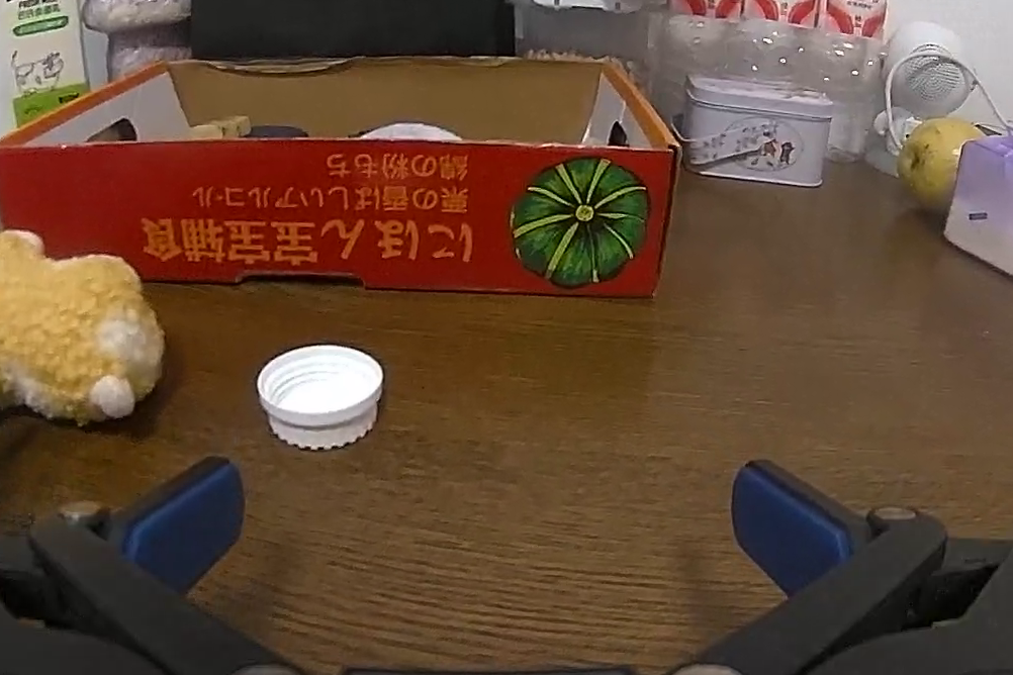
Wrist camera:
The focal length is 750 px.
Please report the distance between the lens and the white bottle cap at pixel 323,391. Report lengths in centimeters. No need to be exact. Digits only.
23
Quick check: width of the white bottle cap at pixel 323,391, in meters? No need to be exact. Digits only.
0.04
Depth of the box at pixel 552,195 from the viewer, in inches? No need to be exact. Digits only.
12
